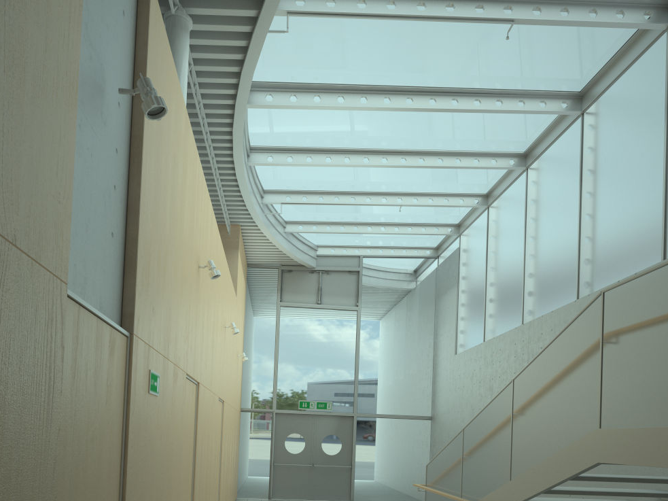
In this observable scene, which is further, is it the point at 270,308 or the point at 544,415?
the point at 270,308

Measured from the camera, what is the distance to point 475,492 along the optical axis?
20.2 ft

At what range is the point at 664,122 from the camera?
21.9ft

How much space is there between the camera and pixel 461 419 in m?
11.6

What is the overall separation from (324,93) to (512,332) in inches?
185

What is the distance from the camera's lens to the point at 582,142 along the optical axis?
8448 mm

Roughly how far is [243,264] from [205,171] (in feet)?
13.1

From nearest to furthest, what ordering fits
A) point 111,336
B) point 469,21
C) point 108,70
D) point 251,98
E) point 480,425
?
point 111,336 < point 108,70 < point 480,425 < point 469,21 < point 251,98

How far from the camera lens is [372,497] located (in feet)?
42.9

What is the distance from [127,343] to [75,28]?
1493 millimetres

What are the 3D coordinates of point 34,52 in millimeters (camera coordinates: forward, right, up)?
(2098, -955, 604)

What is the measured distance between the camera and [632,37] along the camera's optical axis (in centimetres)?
749

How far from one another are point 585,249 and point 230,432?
21.9 feet

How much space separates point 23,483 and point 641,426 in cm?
351

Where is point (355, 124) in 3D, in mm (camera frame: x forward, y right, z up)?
(9171, 300, 1722)

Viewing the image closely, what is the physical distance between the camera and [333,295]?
14568 millimetres

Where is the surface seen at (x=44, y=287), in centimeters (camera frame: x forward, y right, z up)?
(204, -100, -12)

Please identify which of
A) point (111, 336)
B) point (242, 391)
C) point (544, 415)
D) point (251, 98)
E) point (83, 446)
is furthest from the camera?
point (242, 391)

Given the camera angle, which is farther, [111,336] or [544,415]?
[544,415]

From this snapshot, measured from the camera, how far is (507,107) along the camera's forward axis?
27.9 feet

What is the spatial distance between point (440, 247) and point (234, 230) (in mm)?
5597

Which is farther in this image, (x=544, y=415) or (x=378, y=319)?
(x=378, y=319)

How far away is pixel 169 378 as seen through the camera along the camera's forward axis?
14.1 feet
